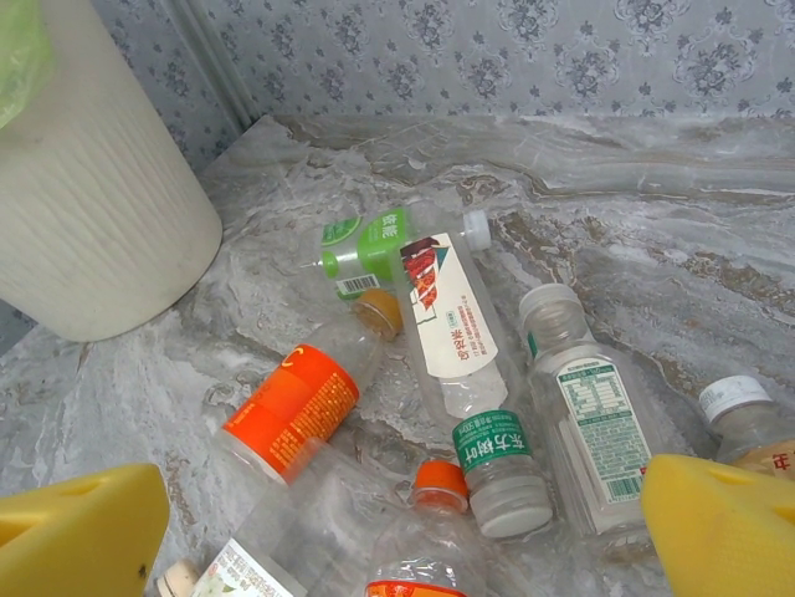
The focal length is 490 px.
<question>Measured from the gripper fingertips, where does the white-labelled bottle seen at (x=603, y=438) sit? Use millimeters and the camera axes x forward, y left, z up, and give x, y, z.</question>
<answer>(142, -98, -32)</answer>
